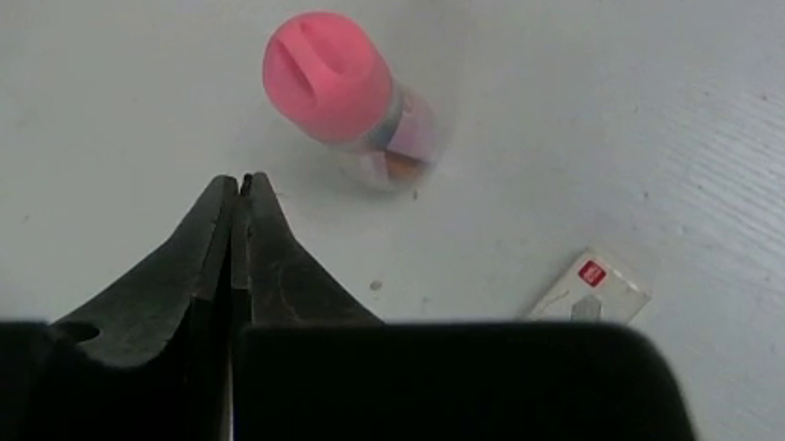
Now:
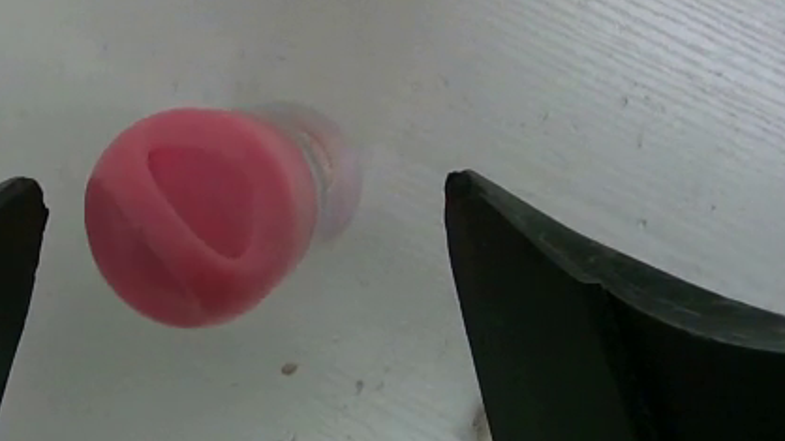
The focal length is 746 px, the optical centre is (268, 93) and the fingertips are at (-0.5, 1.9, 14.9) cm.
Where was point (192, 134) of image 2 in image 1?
[326, 18]
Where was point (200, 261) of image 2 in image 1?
[324, 75]
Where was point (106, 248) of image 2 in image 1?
[274, 79]
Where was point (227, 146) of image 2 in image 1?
[343, 24]
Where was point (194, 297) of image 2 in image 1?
[318, 96]
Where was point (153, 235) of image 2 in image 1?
[300, 60]
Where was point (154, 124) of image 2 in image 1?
[308, 15]
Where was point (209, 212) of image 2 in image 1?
[330, 52]
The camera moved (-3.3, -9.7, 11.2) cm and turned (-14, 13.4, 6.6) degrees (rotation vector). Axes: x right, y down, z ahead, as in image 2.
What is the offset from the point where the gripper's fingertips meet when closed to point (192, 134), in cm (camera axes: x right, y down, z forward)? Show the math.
Match in image 1: (326, 18)
Lens distortion: small
Corrected for the turn = (326, 18) rotated by (14, -13.4, -6.6) degrees = (127, -173)
Shift in y = -173 - 134 = -307 px
Pixels from centre = -173 - 93 = -266 px
Depth = (focal length * move down - pixels from centre * move ahead) / shift = (746 * (-9.7) - (-266) * 11.2) / (-307) = (-7236.2 - (-2979.2)) / (-307) = -4257 / (-307) = 13.9 cm
Right of the camera = (x - centre x) * depth / focal length = (192 - 268) * 13.9 / 746 = -1.4 cm
Down from the camera = (y - centre y) * depth / focal length = (134 - 93) * 13.9 / 746 = 0.8 cm
From the fingertips = (right, down, depth) - fingertips = (-1.4, 0.8, 13.9) - (-0.5, 1.9, 14.9) = (-0.9, -1.1, -1.0) cm
Between the fingers? maybe
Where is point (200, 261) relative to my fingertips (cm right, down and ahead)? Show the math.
Match in image 1: (324, 75)
Lens distortion: small
Corrected for the turn = (324, 75) rotated by (14, -13.4, -6.6) degrees = (133, -110)
Shift in y = -110 - 261 = -371 px
Pixels from centre = -110 - 93 = -203 px
Depth = (focal length * move down - pixels from centre * move ahead) / shift = (746 * (-9.7) - (-203) * 11.2) / (-371) = (-7236.2 - (-2273.6)) / (-371) = -4962.6 / (-371) = 13.4 cm
Right of the camera = (x - centre x) * depth / focal length = (200 - 268) * 13.4 / 746 = -1.2 cm
Down from the camera = (y - centre y) * depth / focal length = (261 - 93) * 13.4 / 746 = 3.0 cm
From the fingertips = (right, down, depth) - fingertips = (-1.2, 3.0, 13.4) - (-0.5, 1.9, 14.9) = (-0.7, 1.1, -1.5) cm
Between the fingers? yes
